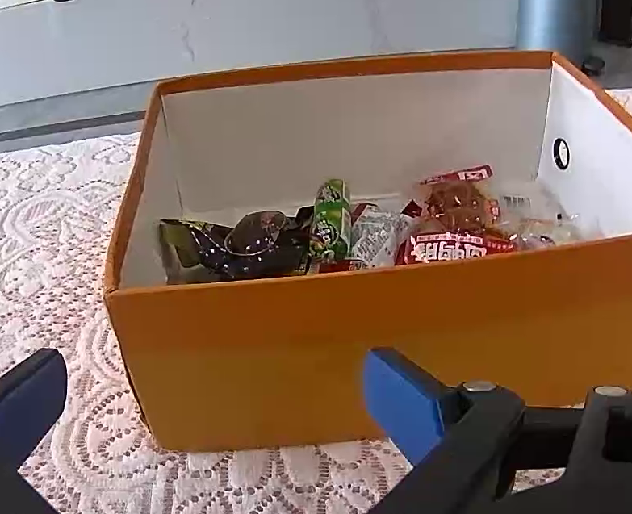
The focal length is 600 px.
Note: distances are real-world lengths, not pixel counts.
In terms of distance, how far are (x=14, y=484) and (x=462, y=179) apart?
15.82 inches

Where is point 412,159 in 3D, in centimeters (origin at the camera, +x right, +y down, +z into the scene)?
(7.2, -7.1, 43.8)

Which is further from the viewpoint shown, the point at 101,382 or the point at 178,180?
the point at 178,180

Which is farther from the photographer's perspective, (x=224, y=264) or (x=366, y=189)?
(x=366, y=189)

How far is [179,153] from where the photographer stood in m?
0.41

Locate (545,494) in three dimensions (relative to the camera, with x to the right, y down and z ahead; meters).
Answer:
(0.030, 0.030, 0.070)

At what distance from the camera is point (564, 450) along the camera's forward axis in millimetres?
101

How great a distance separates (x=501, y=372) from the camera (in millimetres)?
275

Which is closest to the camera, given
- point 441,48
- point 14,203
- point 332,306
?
point 332,306

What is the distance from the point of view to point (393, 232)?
0.38 m

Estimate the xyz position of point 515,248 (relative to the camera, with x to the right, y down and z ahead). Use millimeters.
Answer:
(119, -4, 347)

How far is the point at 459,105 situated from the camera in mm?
415

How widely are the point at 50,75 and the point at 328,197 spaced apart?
59.82 inches

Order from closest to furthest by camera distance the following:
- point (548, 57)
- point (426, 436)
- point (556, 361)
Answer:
1. point (426, 436)
2. point (556, 361)
3. point (548, 57)

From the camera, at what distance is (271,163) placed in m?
0.43

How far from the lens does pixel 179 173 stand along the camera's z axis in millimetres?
423

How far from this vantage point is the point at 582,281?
0.797 feet

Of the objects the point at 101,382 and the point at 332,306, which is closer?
the point at 332,306

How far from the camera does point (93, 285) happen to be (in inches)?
15.61

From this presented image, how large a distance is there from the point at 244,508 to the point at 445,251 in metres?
0.18

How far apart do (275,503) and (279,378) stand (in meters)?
0.07

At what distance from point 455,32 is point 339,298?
166.4cm

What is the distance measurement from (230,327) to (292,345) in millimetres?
28
